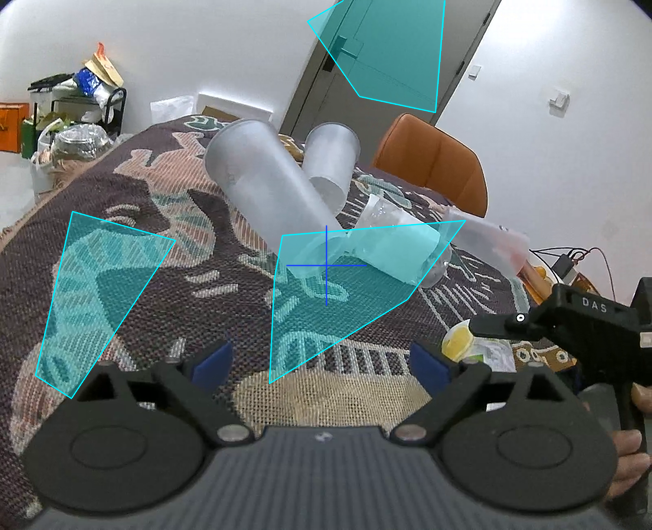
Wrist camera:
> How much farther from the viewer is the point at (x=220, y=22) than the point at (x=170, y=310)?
97.1 cm
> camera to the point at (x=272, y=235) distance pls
23.9 cm
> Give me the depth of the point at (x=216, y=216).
26.9 cm
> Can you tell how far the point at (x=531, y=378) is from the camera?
7.4 cm
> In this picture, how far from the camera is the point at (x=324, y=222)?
23.2 cm
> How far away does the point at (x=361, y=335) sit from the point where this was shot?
23.4 cm
